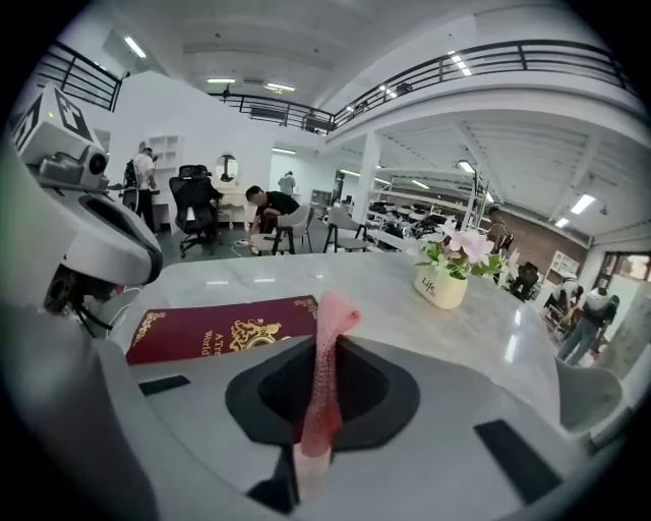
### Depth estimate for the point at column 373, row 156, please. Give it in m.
2.683m, roughly.

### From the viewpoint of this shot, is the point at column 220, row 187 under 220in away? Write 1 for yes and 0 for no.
1

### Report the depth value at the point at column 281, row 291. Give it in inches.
The camera is 11.1in from the point at column 281, row 291.

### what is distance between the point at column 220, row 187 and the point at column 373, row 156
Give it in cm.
Straight line: 319.8cm.

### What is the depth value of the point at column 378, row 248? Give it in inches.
The depth is 132.3in.

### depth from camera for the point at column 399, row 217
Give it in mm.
It's 2363mm away.

